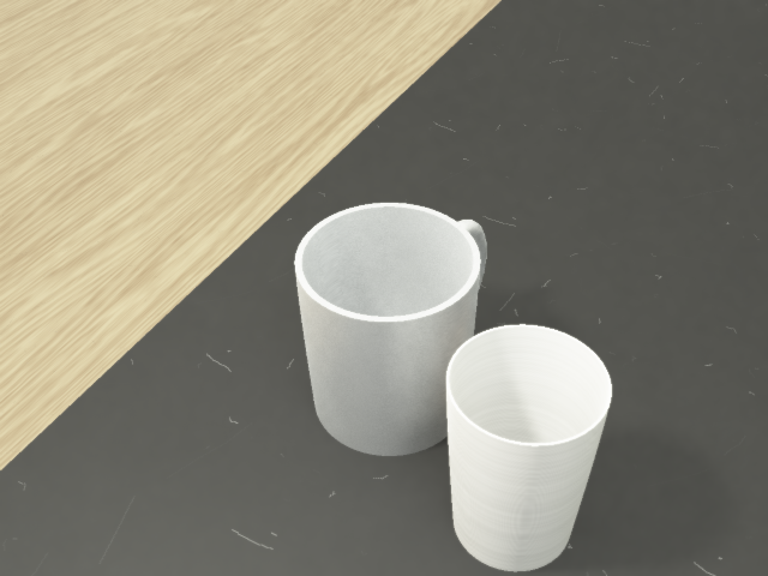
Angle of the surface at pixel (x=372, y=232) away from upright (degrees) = 1
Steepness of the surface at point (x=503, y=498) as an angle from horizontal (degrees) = 87
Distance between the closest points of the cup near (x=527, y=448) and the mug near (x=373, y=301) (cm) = 2.3
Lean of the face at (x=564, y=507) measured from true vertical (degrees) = 4
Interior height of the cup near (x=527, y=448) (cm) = 10.0
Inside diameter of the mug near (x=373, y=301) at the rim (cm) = 8.7
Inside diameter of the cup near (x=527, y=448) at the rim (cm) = 7.0
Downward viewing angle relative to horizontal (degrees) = 42
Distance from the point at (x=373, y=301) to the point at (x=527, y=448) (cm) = 18.6
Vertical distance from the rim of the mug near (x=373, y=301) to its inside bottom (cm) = 10.1
